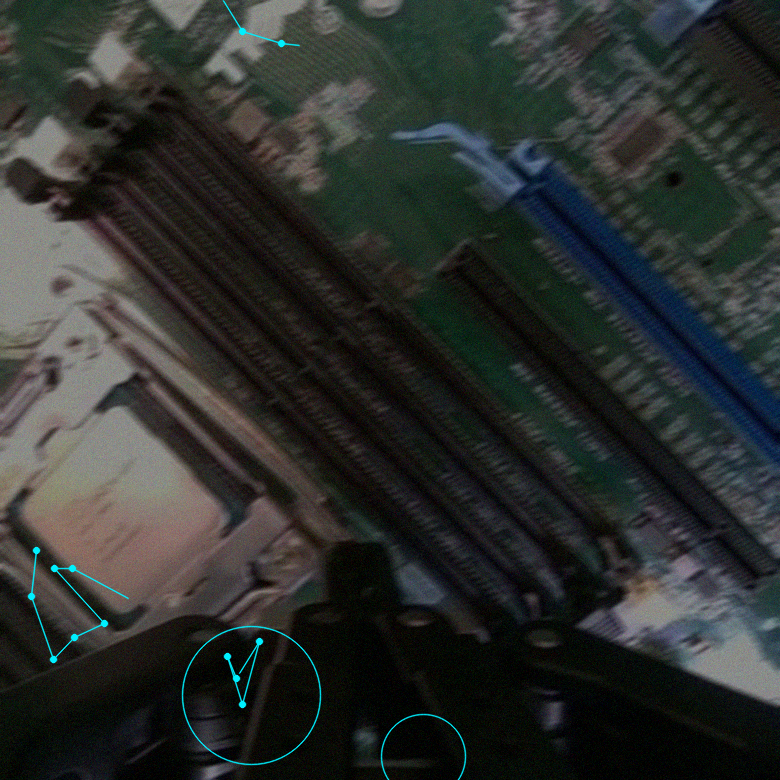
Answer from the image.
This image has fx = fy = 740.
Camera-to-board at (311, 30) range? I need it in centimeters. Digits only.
15.0
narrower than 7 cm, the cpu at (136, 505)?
yes
